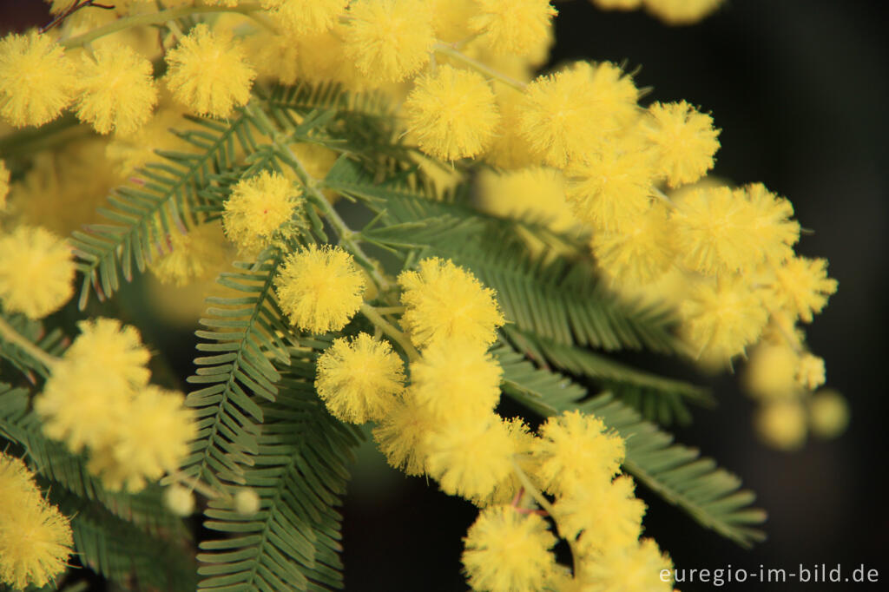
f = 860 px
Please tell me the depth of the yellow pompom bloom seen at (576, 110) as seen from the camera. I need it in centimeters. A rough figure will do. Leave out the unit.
8
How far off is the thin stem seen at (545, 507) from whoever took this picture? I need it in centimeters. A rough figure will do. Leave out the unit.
7
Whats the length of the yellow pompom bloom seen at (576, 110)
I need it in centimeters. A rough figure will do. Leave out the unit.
1
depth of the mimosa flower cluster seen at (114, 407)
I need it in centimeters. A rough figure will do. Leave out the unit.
6
